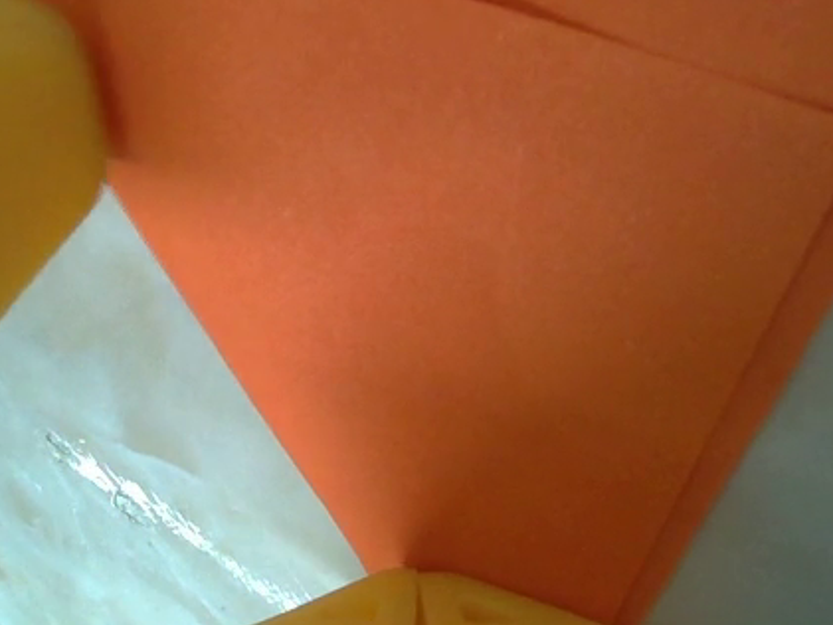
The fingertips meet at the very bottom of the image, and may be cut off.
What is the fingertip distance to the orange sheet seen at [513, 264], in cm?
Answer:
That's about 4.9 cm.
